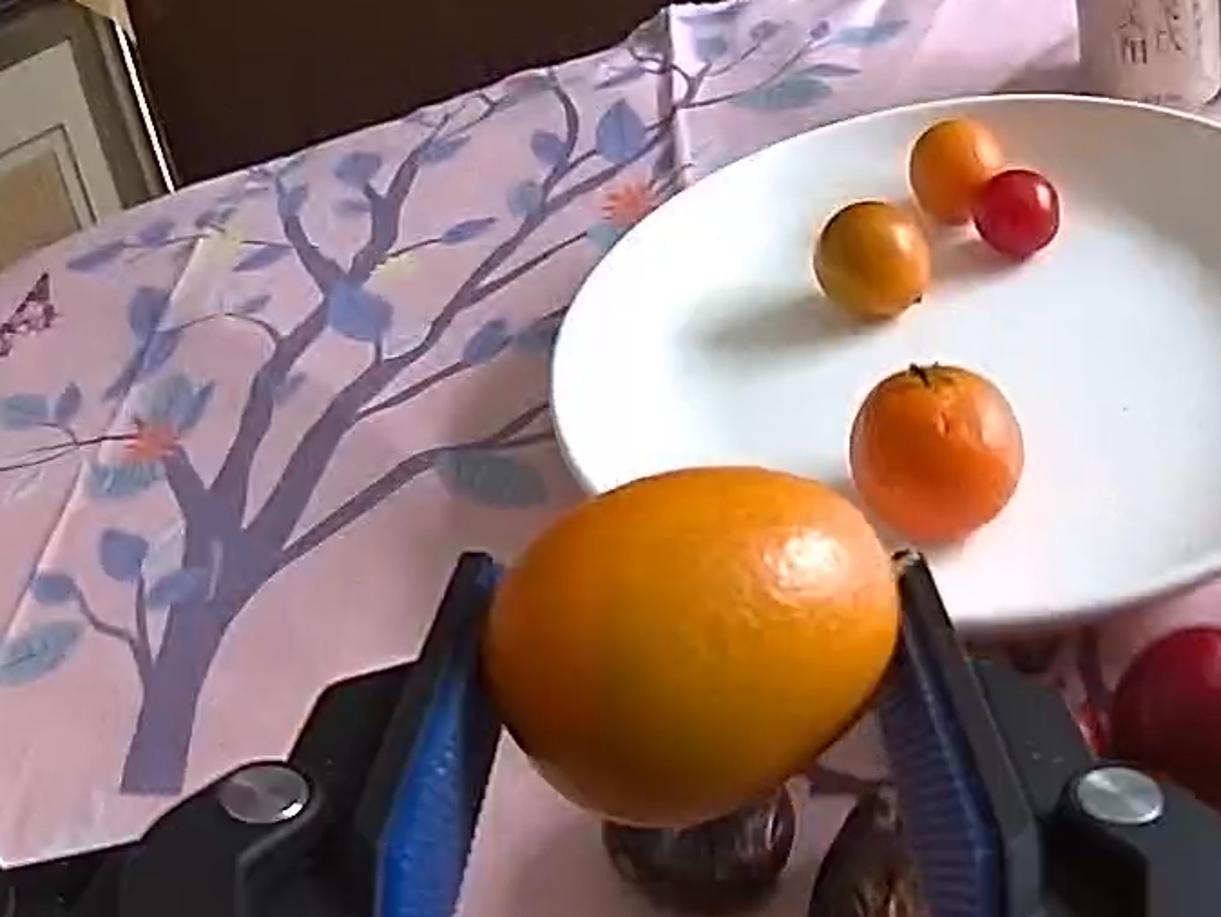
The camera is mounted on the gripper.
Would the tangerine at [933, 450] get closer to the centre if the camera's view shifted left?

no

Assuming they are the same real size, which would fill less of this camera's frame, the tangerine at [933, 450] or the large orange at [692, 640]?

the tangerine

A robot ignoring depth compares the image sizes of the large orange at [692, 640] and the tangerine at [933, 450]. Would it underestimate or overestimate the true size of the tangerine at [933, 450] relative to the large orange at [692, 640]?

underestimate

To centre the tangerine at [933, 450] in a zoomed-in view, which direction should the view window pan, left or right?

right

